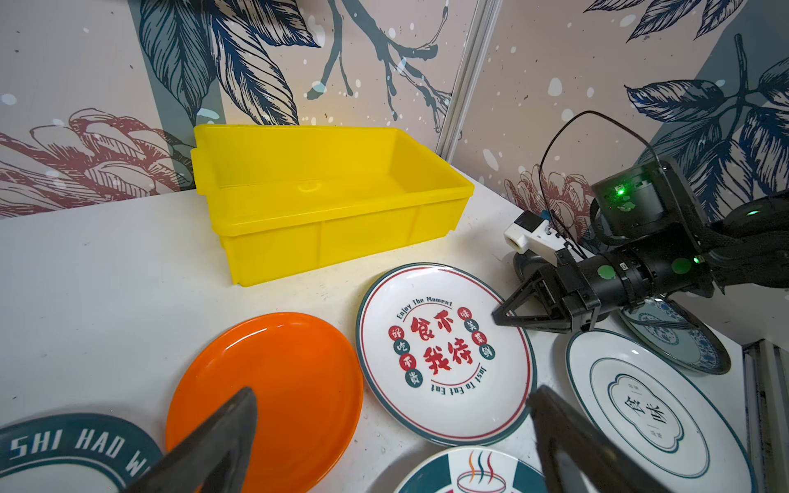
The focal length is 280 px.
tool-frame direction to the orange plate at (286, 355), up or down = down
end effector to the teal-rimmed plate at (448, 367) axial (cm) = 15.2
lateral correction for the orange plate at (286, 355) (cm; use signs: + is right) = -10.5
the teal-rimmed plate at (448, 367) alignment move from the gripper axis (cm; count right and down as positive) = (6.1, 16.6)
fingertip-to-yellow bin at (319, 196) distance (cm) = 44.2
